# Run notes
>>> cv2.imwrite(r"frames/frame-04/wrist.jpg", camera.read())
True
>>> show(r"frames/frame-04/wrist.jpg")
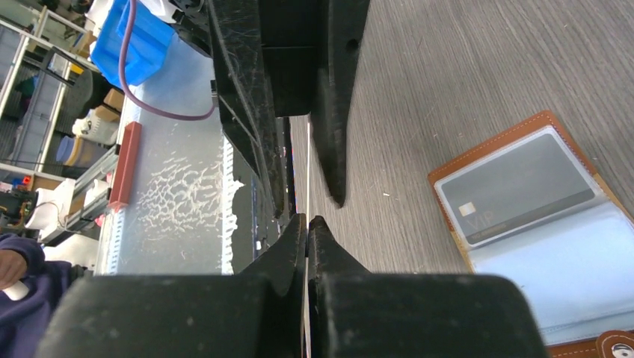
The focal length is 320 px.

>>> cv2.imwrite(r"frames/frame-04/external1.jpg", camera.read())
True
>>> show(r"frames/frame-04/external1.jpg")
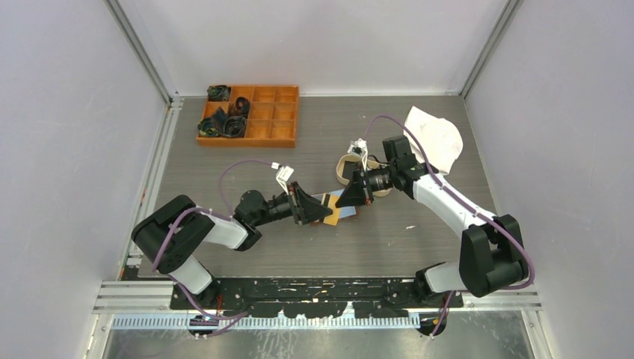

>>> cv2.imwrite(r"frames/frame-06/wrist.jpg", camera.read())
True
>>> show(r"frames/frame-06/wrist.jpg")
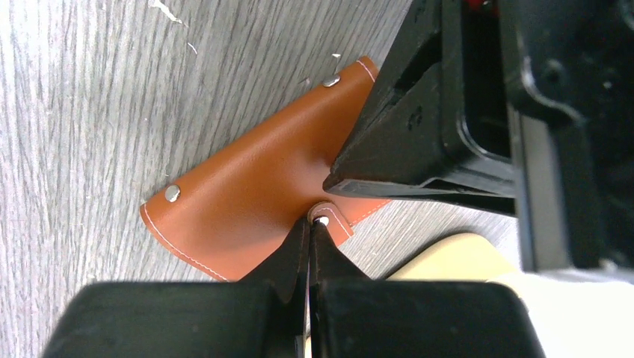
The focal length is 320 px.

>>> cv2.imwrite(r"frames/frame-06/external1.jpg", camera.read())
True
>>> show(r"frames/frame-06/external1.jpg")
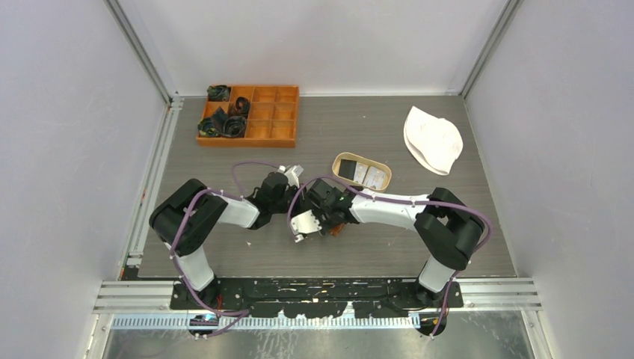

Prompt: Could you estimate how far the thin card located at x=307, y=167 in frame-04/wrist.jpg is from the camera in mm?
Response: Estimated at 392 millimetres.

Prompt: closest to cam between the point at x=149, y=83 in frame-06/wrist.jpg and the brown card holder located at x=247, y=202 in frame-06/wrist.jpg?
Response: It's the point at x=149, y=83 in frame-06/wrist.jpg.

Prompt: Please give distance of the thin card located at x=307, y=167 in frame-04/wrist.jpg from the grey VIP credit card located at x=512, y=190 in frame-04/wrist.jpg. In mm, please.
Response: I'd say 219 millimetres.

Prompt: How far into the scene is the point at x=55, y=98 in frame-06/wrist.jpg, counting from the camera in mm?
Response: That's 95 millimetres.

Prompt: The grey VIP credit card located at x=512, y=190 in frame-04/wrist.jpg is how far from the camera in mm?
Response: It's roughly 237 millimetres from the lens.

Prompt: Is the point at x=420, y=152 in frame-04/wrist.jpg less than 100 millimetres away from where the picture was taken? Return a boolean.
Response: False

